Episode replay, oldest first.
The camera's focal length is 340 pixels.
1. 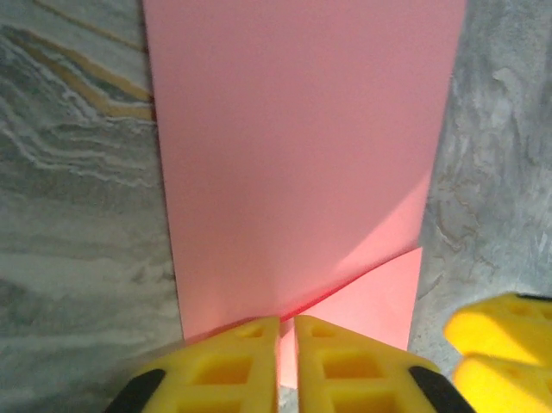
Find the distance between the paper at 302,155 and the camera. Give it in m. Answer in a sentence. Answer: The paper at 302,155 sits about 0.086 metres away.
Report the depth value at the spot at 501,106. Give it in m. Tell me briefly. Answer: Around 0.162 metres.
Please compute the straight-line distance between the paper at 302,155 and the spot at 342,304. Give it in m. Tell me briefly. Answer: About 0.058 metres, straight-line.
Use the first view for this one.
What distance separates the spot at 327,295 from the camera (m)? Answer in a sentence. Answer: That's 0.111 metres.
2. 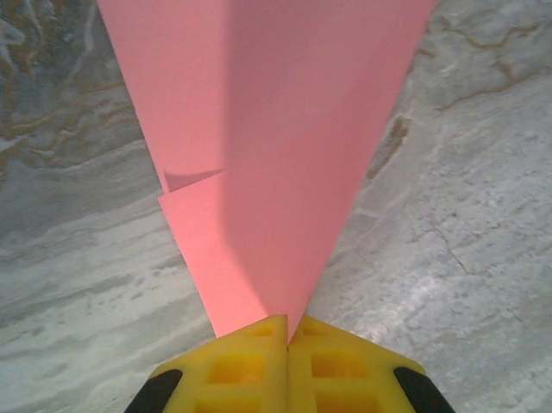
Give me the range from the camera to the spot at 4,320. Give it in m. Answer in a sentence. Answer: The depth is 0.093 metres.
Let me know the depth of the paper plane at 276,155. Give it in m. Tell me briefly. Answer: Estimated at 0.104 metres.
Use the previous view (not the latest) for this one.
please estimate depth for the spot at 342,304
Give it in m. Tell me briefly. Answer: Roughly 0.116 metres.
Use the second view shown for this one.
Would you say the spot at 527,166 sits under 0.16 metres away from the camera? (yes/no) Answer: Yes.
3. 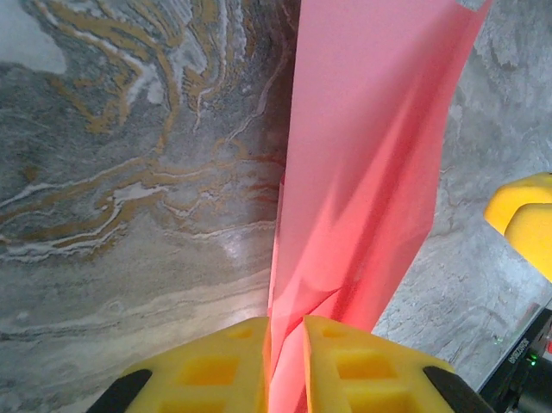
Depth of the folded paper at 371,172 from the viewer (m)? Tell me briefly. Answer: Approximately 0.121 metres.
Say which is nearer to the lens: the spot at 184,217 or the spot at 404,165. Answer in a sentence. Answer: The spot at 184,217 is the nearer one.
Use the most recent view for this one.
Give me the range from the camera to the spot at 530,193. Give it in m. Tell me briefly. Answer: Maybe 0.134 metres.
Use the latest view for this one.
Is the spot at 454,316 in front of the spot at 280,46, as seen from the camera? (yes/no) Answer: No.
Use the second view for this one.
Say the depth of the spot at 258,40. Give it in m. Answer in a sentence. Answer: The spot at 258,40 sits about 0.104 metres away.
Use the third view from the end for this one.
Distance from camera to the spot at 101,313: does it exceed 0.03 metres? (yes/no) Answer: Yes.
